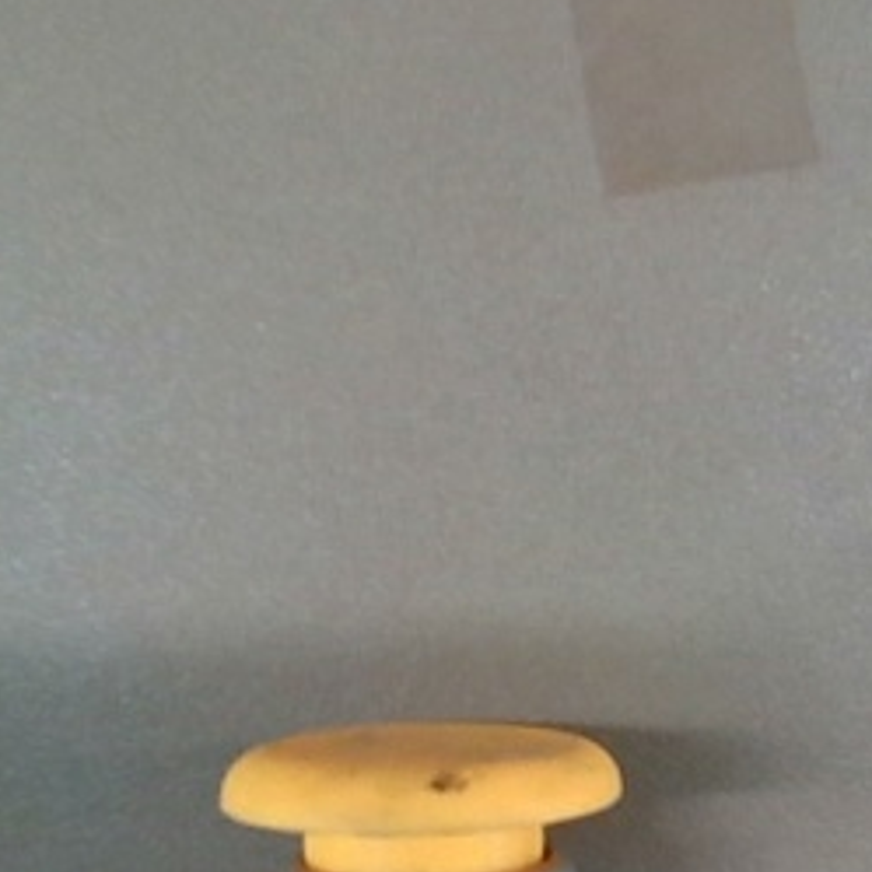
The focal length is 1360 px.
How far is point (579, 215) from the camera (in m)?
0.149
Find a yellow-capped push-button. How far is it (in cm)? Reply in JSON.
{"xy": [400, 810], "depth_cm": 12.1}
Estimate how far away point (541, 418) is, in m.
0.150
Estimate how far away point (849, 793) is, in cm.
15.1
